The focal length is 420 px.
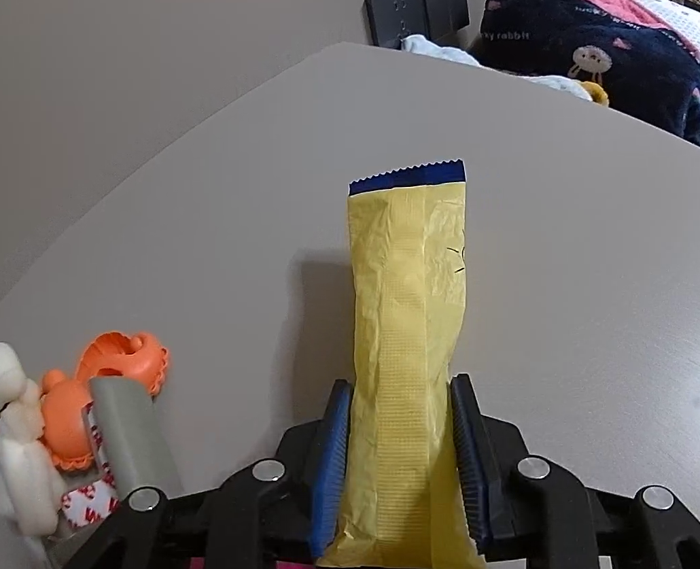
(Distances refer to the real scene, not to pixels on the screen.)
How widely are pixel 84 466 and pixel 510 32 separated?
0.54 meters

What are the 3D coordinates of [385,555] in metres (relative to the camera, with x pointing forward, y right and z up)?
(0.085, 0.007, -0.065)

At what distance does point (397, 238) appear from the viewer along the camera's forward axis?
134mm

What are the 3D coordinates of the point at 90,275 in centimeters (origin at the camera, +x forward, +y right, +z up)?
(23.8, -17.3, 0.6)

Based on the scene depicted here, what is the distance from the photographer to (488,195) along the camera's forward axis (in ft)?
0.65

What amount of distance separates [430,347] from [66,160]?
306 mm

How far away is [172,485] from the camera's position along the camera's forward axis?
0.13 meters

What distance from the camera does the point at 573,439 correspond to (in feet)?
0.40

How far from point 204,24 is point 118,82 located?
0.277ft

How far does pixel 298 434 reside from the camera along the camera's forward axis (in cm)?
9.5

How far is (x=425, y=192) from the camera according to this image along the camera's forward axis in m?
0.15

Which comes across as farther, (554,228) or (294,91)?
(294,91)

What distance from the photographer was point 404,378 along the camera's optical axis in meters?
0.10

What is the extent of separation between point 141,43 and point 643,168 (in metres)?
0.36

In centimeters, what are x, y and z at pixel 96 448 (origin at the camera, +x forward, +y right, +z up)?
(13.3, -10.2, -6.3)

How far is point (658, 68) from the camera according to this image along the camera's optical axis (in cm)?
29.5

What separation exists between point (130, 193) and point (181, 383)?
187 millimetres

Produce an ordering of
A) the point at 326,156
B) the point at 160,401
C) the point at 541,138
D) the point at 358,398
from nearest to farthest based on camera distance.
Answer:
the point at 358,398
the point at 160,401
the point at 541,138
the point at 326,156

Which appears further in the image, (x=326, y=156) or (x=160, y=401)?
(x=326, y=156)

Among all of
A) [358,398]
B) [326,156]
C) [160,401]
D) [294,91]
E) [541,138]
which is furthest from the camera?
[294,91]

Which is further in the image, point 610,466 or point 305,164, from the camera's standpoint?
point 305,164

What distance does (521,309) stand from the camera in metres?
0.16

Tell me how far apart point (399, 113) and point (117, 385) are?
0.23 metres
